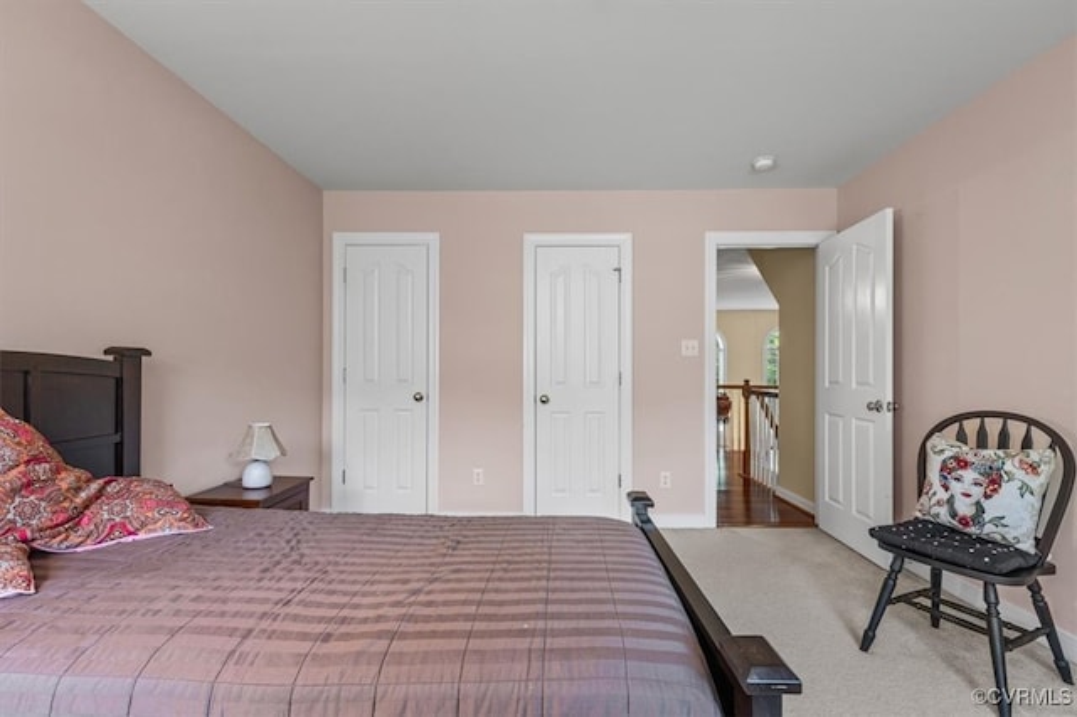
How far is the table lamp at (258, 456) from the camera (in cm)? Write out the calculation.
Edge pixels: (272, 424), (243, 488)
Real size ≈ 33.7 cm
Size in pixels = √((272 − 243)² + (488 − 424)²) = 70 px
Focal length ≈ 510 px
Depth = focal length × real size / size in pixels = 510 × 33.7 / 70 = 245.5 cm
